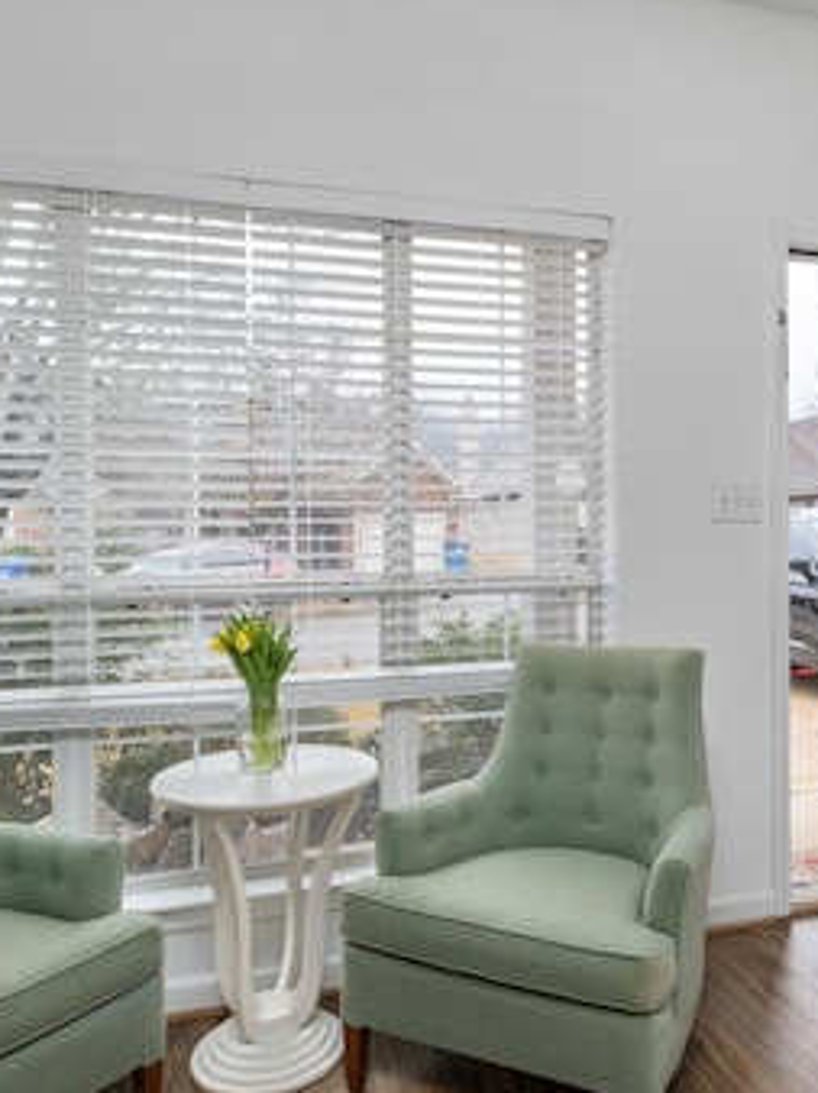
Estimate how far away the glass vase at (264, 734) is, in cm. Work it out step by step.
Edge pixels: (267, 685), (266, 774)
Actual size ≈ 20.1 cm
Size in pixels = √((267 − 266)² + (774 − 685)²) = 89 px
Focal length ≈ 920 px
Depth = focal length × actual size / size in pixels = 920 × 20.1 / 89 = 207.8 cm
